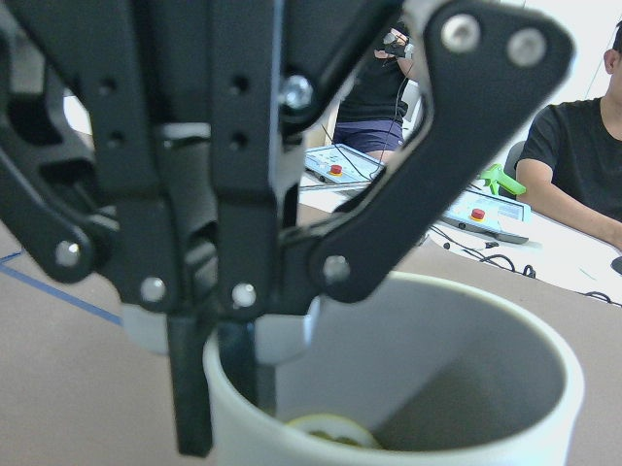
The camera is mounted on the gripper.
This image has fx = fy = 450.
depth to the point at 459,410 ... 15.8 centimeters
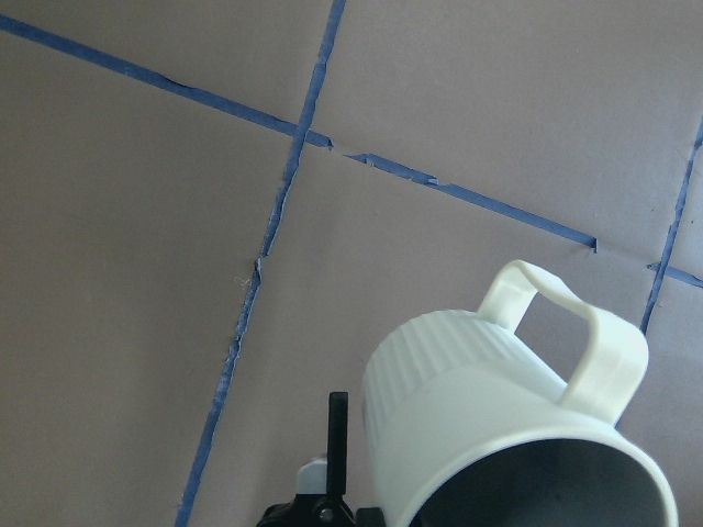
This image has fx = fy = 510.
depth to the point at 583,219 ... 49.3 centimeters
